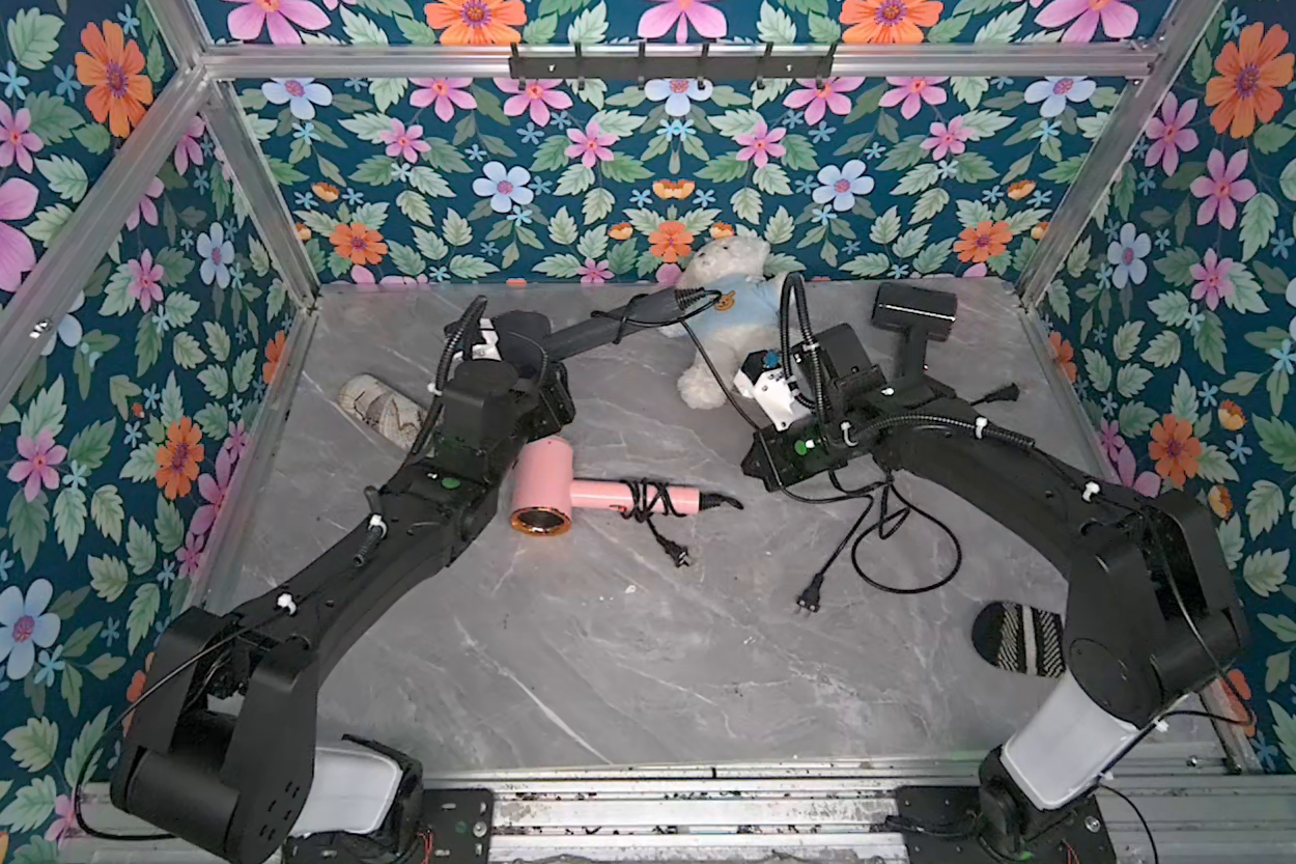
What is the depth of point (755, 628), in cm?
88.4
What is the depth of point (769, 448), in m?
0.791
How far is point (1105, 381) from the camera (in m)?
1.090
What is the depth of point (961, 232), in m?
1.186
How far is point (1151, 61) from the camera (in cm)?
93.9
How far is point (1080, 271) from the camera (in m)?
1.146
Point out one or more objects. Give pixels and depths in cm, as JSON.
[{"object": "black cord of pink dryer", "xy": [651, 497], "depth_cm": 93.9}, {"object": "black hook rail", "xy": [699, 67], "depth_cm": 94.0}, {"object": "black boxy hair dryer", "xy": [923, 314], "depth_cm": 112.2}]
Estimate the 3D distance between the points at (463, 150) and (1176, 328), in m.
0.960
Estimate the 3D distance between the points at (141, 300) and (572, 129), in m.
0.571
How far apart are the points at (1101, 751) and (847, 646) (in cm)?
33.8
